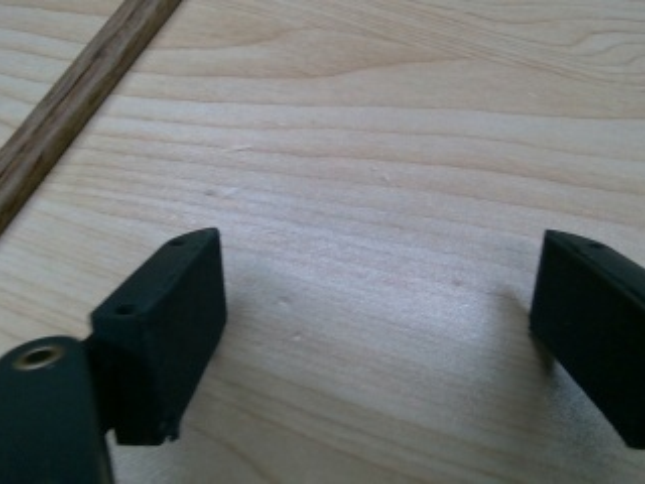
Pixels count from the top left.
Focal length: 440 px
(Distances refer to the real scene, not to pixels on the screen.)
Distance from pixel [585, 85] to pixel [206, 454]?
14.9 cm
Of pixel [170, 45] and pixel [83, 162], which lies nearer to the camera?
pixel [83, 162]
Please determine whether pixel [470, 101] is closer to the camera than pixel [595, 321]. True or false?
false
Please compute the straight-line distance between pixel [595, 321] and pixel [170, 45].
14.7 cm
What is the depth value of pixel [206, 454]?
9.2 cm
I'd like the distance from the camera to pixel [333, 126].
13.0 cm
